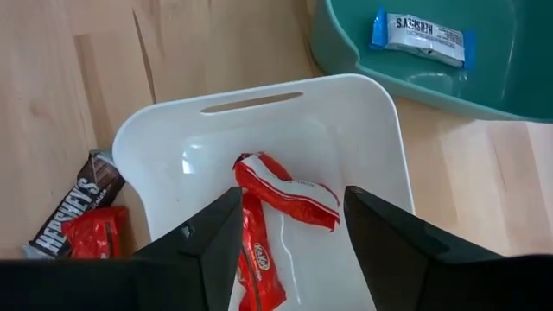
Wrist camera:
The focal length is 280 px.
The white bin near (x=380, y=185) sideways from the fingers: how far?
Maybe 2.0 inches to the right.
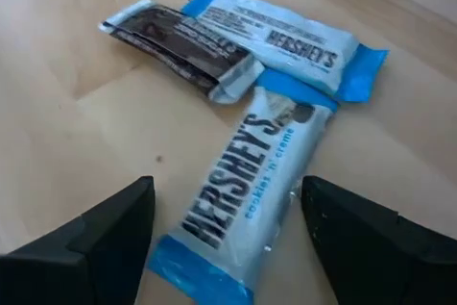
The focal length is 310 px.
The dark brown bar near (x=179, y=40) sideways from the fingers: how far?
Maybe 0.8 inches to the left.
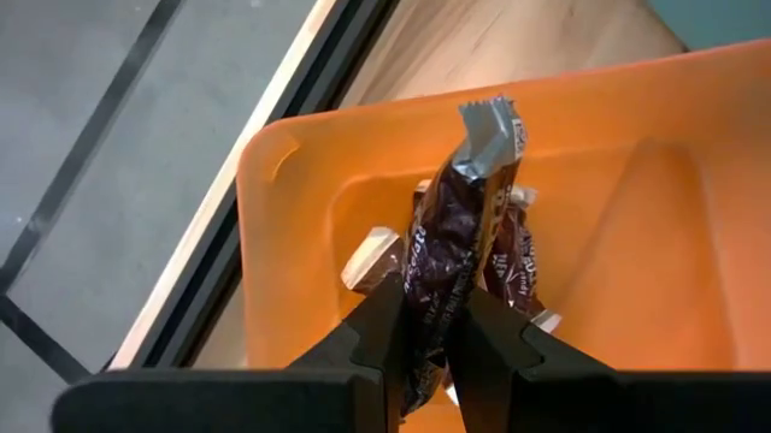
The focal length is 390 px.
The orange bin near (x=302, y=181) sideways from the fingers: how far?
Maybe 1.9 inches to the left.
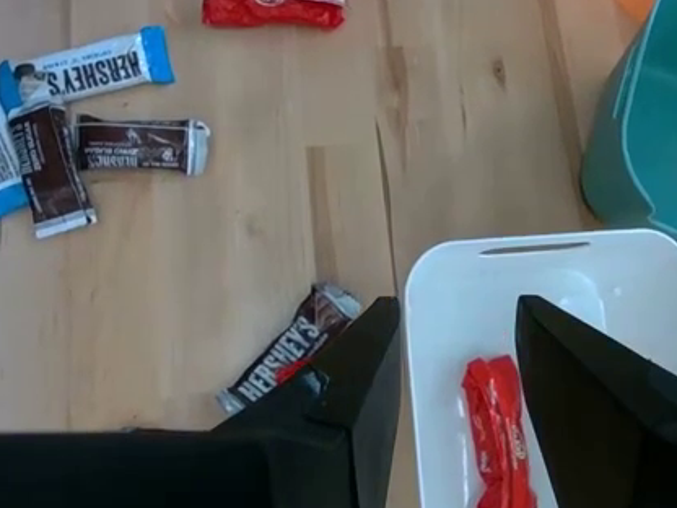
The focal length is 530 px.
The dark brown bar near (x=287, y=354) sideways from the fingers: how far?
Maybe 3.2 inches to the left.
